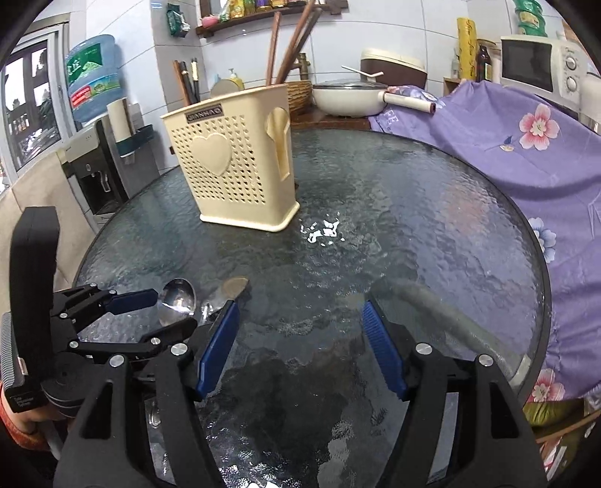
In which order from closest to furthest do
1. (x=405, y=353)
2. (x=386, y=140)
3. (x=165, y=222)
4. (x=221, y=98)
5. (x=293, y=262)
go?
(x=405, y=353) < (x=221, y=98) < (x=293, y=262) < (x=165, y=222) < (x=386, y=140)

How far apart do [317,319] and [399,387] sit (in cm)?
11.9

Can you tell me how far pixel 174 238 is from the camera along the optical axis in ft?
0.949

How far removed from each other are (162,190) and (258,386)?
0.456 m

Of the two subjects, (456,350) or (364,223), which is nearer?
(456,350)

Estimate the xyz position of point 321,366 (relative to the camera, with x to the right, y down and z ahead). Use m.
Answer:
(0.015, 0.087, 0.147)

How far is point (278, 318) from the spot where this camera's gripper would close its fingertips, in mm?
62

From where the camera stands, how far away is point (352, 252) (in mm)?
230

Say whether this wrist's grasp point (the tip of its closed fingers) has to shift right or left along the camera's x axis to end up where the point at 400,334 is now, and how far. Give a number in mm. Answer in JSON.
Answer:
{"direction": "right", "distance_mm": 40}

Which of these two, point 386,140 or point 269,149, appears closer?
point 269,149

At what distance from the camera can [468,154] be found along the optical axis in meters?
0.483

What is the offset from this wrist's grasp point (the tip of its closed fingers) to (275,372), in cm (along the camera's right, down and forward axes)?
(-1.9, 5.7, 1.7)

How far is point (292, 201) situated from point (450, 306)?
21.1 cm

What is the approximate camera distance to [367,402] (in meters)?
0.121

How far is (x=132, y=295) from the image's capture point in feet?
0.550

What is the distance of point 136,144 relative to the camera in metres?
0.686

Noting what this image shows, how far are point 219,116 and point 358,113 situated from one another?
66.4 centimetres

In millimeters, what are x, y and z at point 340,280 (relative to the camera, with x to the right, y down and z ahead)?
(36, 34, 204)

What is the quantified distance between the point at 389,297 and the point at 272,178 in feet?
0.521

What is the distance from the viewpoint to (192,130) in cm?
20.7

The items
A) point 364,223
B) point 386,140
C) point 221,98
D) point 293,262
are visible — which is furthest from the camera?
point 386,140

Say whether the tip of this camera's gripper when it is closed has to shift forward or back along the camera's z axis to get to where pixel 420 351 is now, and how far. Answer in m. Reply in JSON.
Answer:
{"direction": "back", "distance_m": 0.060}

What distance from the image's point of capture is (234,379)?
5.64 inches

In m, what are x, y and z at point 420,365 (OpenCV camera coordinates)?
(0.042, 0.043, 0.064)

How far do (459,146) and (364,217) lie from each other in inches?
19.95

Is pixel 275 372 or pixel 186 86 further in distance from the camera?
pixel 186 86

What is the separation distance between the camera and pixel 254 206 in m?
0.255
